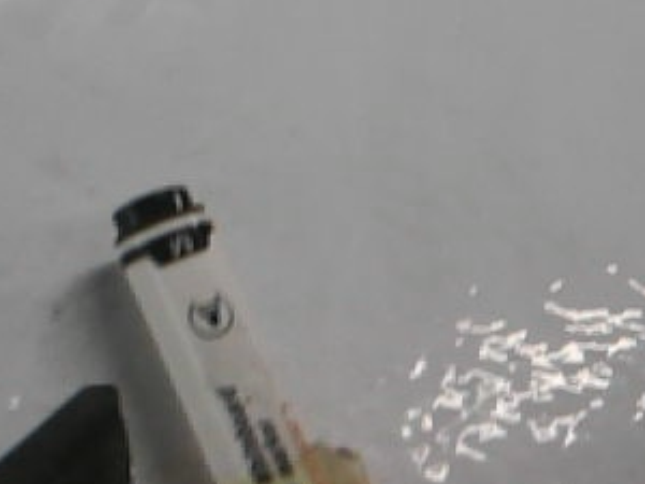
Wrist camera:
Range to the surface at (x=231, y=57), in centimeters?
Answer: 19.9 cm
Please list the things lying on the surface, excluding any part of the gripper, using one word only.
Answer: Marker
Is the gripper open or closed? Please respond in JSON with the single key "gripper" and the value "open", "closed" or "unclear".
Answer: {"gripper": "unclear"}
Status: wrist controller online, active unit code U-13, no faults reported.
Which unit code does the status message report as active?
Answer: The active unit code is U-13.
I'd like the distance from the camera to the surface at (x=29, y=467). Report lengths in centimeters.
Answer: 9.5 cm
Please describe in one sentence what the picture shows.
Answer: The picture shows a whitish, marker-like object with a black end and dark printing on a grey surface, with bright reflections to the right and a dark shape at the lower left.
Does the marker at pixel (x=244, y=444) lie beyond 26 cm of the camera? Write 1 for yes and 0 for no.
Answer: 0
